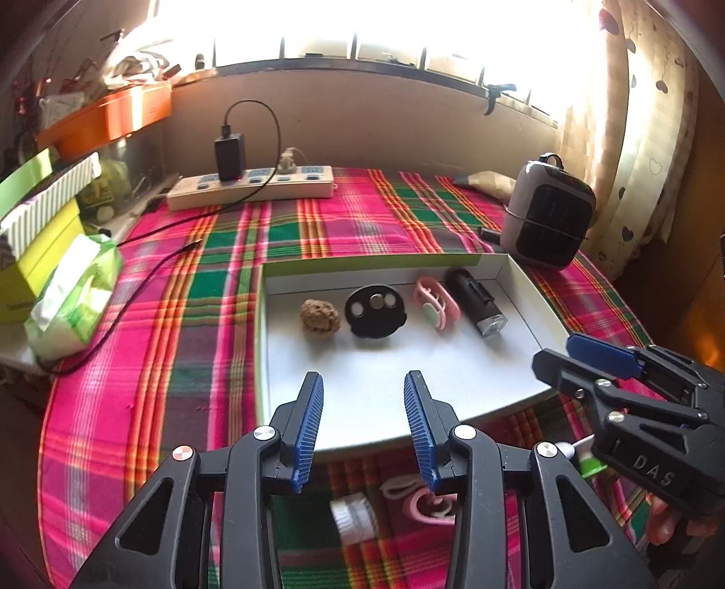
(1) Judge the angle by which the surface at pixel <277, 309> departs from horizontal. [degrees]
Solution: 1 deg
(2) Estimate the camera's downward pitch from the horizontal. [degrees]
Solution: 44 deg
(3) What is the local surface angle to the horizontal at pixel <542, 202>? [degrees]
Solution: 84 deg
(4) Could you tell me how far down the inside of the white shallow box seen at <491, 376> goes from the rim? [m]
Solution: 0.032 m
